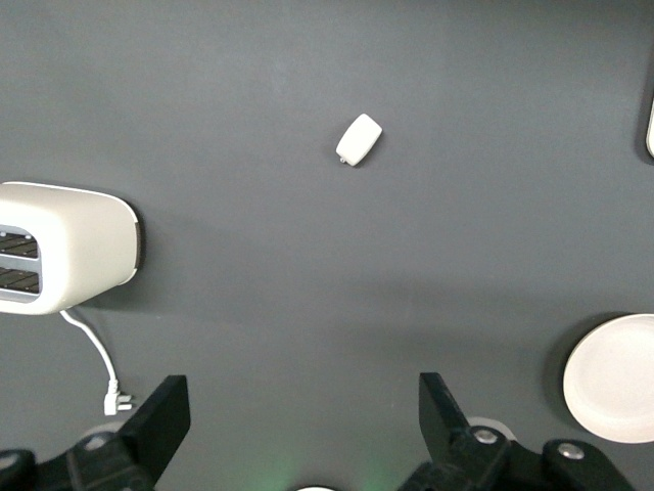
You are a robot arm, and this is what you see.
From where this photo was taken, how far away is the bun at pixel (359,139)? (in m)
0.507
Determine the distance from the plate at pixel (615,376) to the white toaster at pixel (65,247). (in m)
0.744
Which is closer: the plate at pixel (615,376), the white toaster at pixel (65,247)?
white toaster
is point (608,221) closer than 0.8 m to the camera
Write 1 for yes and 0 for no.
1
